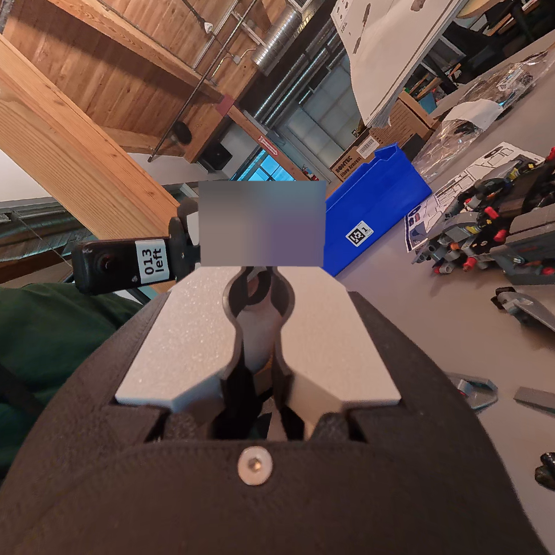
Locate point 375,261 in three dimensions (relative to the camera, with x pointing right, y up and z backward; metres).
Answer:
(0.151, 0.027, -0.469)

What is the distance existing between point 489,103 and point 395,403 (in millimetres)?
608

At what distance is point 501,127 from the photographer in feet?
1.55

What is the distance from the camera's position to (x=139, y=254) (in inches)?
10.04

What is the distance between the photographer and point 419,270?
1.132ft

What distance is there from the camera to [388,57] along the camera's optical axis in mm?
316

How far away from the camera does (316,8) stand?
3.92m

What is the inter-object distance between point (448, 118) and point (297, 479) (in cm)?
66.3

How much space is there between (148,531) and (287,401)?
42mm

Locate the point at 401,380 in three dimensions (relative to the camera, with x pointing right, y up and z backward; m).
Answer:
(0.028, -0.024, -0.071)

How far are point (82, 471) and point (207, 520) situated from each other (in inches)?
0.98

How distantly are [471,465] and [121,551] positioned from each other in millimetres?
59

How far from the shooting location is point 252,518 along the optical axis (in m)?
0.04

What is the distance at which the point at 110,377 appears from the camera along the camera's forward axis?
6.7 centimetres

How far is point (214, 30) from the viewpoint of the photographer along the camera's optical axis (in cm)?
383.6

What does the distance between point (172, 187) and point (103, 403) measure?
4781mm

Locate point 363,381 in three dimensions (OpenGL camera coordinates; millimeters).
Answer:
(19, -24, -70)

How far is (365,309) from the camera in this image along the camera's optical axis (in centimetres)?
9.1
